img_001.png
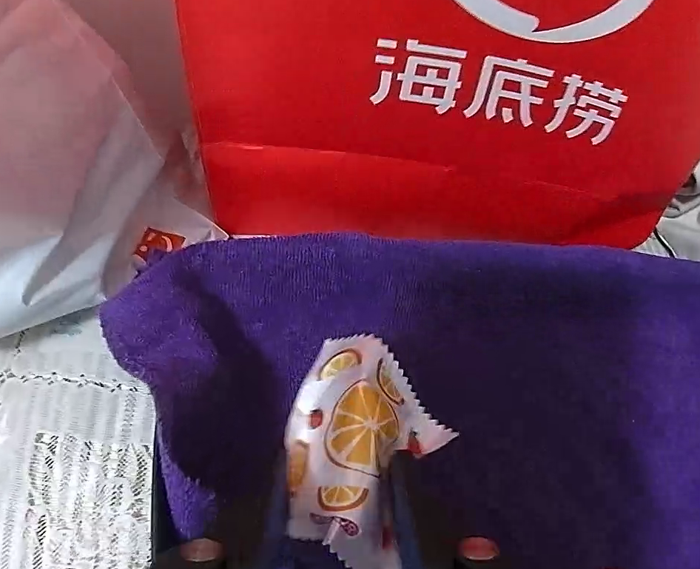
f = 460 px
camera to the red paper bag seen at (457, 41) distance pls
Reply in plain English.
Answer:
From where the picture was taken, the red paper bag seen at (457, 41) is about 13.1 centimetres away.
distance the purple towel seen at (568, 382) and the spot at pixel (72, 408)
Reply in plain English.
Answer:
The segment joining the purple towel seen at (568, 382) and the spot at pixel (72, 408) has a length of 20.5 centimetres.
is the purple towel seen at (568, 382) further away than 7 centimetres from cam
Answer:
yep
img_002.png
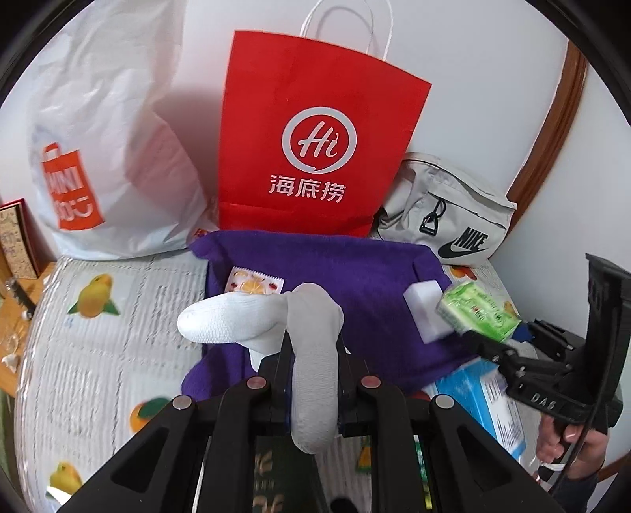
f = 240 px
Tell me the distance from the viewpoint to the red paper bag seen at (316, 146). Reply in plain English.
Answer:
The red paper bag seen at (316, 146) sits 24.8 centimetres from the camera.
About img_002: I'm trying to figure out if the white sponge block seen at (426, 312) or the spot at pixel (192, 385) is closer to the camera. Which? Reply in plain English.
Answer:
Out of the white sponge block seen at (426, 312) and the spot at pixel (192, 385), closest to the camera is the spot at pixel (192, 385).
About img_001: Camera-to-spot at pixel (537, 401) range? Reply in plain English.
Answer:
The camera is separated from the spot at pixel (537, 401) by 16.9 centimetres.
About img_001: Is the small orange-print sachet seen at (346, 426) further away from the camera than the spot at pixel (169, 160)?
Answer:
nope
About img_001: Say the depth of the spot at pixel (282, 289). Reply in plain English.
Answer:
The distance from the camera to the spot at pixel (282, 289) comes out to 16.0 centimetres.
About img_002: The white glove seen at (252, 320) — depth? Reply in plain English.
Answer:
Measured from the camera, the white glove seen at (252, 320) is 13.4 centimetres away.
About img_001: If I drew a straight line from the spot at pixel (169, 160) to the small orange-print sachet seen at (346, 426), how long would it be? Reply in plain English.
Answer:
The distance of the spot at pixel (169, 160) from the small orange-print sachet seen at (346, 426) is about 14.1 centimetres.
